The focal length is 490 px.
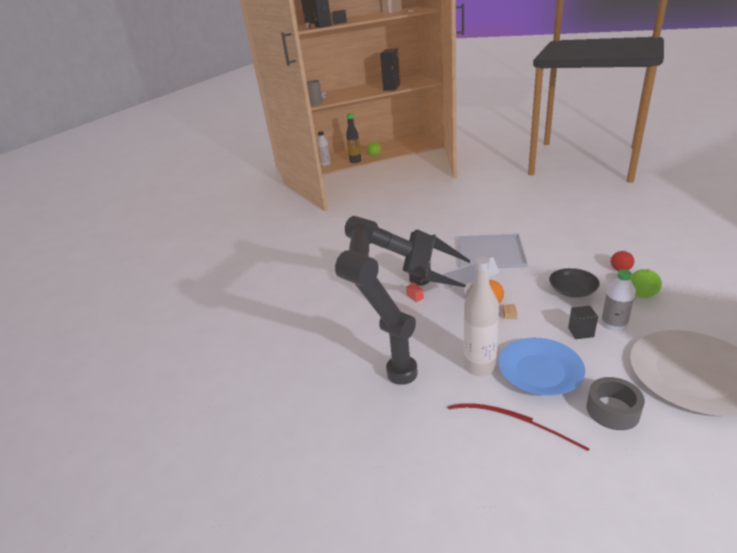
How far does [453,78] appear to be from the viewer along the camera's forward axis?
193.0 centimetres

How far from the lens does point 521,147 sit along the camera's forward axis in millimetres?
2394

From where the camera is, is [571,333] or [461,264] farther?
[461,264]

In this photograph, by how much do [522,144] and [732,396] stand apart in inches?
65.13

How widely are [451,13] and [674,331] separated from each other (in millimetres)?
1328

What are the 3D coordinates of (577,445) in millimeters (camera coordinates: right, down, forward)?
(417, 338, 984)

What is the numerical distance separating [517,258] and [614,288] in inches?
15.78

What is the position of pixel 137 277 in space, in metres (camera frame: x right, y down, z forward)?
(-0.811, 0.005, 1.731)

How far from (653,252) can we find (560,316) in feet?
1.495

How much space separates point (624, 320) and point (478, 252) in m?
0.520

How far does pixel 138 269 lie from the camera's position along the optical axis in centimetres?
178.0

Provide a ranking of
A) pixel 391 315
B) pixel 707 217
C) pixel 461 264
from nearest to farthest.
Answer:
pixel 391 315, pixel 461 264, pixel 707 217

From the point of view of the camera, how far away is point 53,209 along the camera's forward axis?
7.737 ft

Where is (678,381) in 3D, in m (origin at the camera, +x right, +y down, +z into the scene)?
(0.686, 0.231, 1.090)

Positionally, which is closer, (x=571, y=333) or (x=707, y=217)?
(x=571, y=333)

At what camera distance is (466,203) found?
194.7 cm

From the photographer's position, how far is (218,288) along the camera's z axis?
1.619 metres

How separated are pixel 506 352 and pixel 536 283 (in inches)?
13.54

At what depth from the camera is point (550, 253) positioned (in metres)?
1.579

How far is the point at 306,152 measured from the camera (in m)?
1.947

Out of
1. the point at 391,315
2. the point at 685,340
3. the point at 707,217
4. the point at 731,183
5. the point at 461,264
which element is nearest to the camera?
the point at 391,315

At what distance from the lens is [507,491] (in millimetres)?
921

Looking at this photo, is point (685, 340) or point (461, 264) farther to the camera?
point (461, 264)
